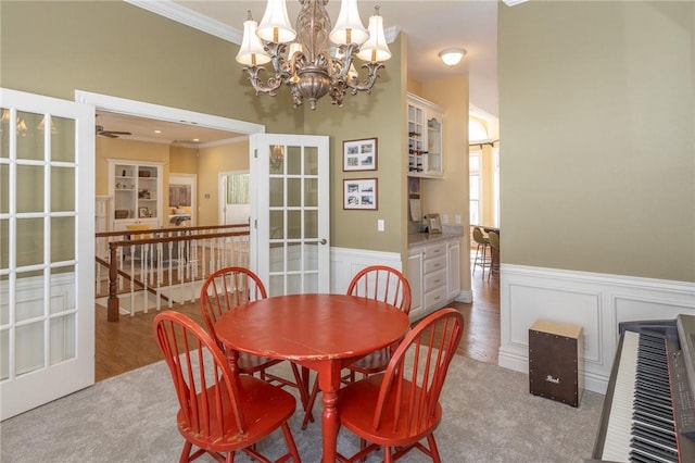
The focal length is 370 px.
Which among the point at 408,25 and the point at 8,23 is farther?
the point at 408,25

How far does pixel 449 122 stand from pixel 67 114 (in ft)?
13.7

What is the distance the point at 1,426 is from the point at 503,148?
12.6 feet

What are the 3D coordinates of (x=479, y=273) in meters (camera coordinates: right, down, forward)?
(2.54, 0.81, 7.22)

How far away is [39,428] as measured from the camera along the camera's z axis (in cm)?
219

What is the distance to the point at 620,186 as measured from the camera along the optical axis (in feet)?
8.20

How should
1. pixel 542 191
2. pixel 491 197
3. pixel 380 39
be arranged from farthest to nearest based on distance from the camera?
1. pixel 491 197
2. pixel 542 191
3. pixel 380 39

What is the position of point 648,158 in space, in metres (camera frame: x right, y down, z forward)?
(1.93, -0.47, 2.40)

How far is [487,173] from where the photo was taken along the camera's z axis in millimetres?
9258

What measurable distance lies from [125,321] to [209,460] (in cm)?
302

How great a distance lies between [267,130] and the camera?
3936 millimetres

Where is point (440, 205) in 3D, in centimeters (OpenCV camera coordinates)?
(130, -36, 523)

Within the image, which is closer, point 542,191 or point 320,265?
point 542,191

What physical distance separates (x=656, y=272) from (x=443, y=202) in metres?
2.95

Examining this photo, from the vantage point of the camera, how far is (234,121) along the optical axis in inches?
142

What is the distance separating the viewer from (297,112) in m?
4.21

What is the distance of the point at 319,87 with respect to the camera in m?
2.16

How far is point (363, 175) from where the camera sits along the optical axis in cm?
386

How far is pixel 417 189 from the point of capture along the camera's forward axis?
509 cm

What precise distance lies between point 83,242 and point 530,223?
129 inches

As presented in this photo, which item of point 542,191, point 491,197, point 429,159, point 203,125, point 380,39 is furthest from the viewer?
point 491,197

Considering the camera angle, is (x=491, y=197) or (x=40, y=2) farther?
(x=491, y=197)

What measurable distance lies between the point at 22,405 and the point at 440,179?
4745mm
